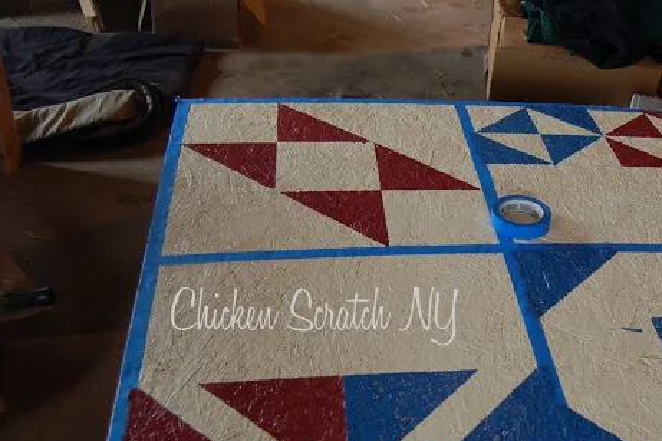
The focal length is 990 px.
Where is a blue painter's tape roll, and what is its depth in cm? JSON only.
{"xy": [520, 217], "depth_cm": 178.2}
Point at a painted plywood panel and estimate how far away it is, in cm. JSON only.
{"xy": [484, 352], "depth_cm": 151.8}
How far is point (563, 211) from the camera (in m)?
1.819
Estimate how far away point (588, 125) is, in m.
2.101
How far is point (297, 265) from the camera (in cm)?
162.4
